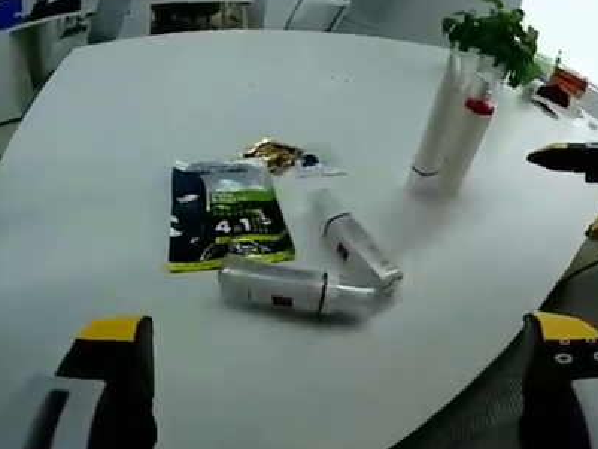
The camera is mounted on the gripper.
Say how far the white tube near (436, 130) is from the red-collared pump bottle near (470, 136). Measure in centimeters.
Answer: 6 cm
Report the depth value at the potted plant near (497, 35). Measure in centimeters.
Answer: 74 cm
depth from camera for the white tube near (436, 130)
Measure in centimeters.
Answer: 32 cm
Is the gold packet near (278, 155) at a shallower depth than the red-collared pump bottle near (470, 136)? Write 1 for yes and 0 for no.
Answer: 0
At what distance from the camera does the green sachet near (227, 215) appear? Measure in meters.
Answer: 0.32 m
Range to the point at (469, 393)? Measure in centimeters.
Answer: 21 cm
